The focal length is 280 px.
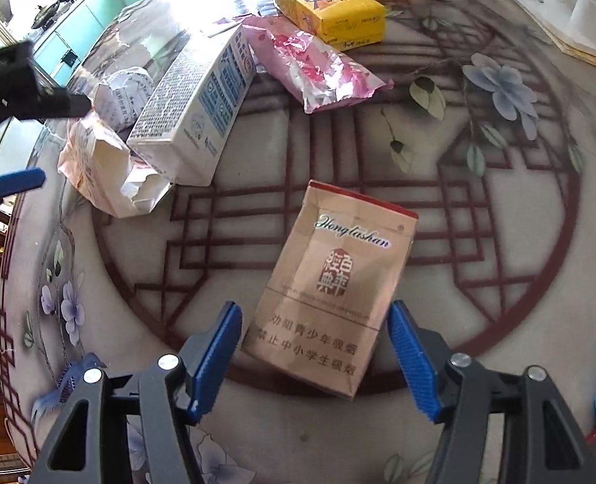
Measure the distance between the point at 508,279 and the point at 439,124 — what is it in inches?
4.24

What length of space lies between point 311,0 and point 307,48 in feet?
0.18

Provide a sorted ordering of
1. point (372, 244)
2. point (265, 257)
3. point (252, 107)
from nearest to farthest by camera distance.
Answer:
point (372, 244)
point (265, 257)
point (252, 107)

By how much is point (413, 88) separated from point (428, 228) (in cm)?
10.8

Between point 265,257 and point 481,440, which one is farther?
point 265,257

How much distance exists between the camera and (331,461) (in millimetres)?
116

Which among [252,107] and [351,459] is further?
[252,107]

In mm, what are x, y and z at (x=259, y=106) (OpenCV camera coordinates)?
(-29, -97, 185)

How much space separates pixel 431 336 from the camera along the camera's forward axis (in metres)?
0.08

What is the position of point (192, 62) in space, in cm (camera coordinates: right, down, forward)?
(-6.9, -11.2, 14.1)

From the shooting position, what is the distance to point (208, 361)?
7.6 cm

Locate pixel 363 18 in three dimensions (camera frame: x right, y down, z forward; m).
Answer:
(0.047, -0.170, 0.158)

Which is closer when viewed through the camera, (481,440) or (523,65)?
(481,440)

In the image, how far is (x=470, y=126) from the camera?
0.15m

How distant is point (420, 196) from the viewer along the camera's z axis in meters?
0.15

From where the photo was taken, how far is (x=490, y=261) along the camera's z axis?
12.8 cm

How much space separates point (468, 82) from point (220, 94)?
7.25 inches

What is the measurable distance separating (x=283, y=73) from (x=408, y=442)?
0.738ft

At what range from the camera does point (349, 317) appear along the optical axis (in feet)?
0.35

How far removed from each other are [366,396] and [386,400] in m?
0.01

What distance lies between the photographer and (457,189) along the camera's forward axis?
0.14 m

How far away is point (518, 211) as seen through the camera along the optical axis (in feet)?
0.43

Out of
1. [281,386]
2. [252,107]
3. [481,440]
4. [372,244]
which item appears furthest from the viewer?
[252,107]
